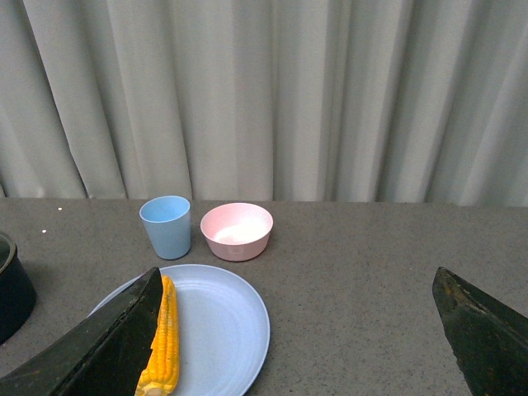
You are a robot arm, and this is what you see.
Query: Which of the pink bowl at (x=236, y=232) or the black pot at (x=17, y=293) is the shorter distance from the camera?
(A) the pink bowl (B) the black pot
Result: B
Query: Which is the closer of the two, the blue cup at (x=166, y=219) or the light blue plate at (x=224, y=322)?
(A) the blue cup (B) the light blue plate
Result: B
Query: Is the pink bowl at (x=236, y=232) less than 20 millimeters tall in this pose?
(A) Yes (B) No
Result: B
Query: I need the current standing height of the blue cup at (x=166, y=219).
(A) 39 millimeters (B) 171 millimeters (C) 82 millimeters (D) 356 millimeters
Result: C
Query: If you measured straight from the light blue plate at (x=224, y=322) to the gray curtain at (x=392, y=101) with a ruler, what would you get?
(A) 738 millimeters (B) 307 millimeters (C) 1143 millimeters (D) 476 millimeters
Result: D
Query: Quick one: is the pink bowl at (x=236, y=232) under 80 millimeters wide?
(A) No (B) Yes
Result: A
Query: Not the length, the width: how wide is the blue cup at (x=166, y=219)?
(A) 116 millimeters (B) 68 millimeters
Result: B
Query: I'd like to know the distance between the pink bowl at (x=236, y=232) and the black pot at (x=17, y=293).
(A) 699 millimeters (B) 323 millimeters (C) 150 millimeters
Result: B
